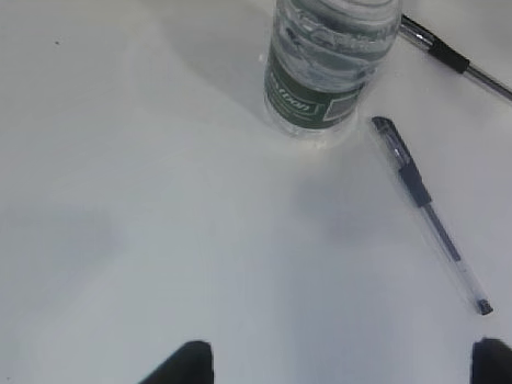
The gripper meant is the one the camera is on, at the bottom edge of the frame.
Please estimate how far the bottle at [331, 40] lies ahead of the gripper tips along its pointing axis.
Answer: 6.1 inches
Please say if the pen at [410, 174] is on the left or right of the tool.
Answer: Right
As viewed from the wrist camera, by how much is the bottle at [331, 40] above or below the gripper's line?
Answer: Up: 2.7 inches
